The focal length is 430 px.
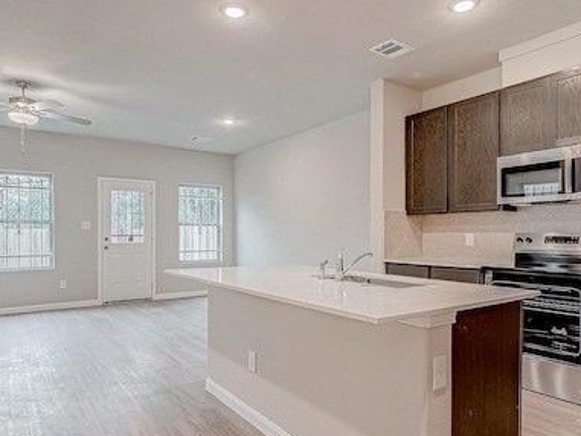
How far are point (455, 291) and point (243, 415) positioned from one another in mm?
1602

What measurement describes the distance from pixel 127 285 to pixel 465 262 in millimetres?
5738

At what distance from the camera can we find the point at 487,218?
4004 mm

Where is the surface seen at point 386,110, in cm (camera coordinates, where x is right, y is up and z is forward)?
(98, 108, 437)

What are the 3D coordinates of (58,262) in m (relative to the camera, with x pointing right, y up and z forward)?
(-3.60, -0.73, 6.88)

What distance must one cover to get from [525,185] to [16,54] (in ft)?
14.4

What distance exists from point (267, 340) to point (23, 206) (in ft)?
19.0

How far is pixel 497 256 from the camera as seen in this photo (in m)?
3.88

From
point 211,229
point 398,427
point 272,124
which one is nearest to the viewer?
point 398,427

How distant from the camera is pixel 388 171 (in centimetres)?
435

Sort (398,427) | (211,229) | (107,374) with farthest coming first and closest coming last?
(211,229) > (107,374) > (398,427)

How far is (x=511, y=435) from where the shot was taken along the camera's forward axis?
1.91 metres

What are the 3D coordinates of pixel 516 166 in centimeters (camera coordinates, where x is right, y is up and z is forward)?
(185, 41, 344)

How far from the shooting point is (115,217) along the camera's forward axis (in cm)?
740

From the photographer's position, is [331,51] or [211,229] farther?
[211,229]

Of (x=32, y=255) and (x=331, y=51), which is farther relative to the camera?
(x=32, y=255)

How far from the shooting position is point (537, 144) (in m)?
3.34

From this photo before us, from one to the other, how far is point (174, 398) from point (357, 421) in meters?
1.70

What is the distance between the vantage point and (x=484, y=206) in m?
3.73

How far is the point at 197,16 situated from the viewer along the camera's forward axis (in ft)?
10.3

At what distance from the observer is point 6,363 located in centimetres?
402

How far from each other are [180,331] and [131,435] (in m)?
2.69
